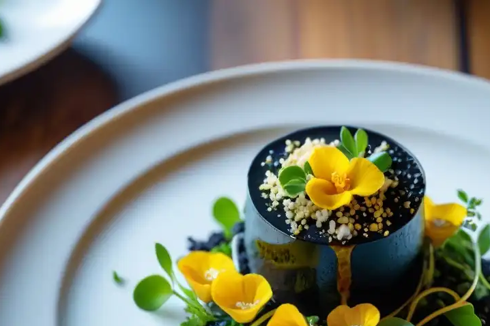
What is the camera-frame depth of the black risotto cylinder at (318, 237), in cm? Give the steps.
Opposite edges: (321, 125), (321, 317)
True span across the view ≈ 7.6 cm
Apparent span = 317 − 125 = 192 px
Focal length ≈ 990 px
Depth = focal length × true span / apparent span = 990 × 7.6 / 192 = 39.2 cm
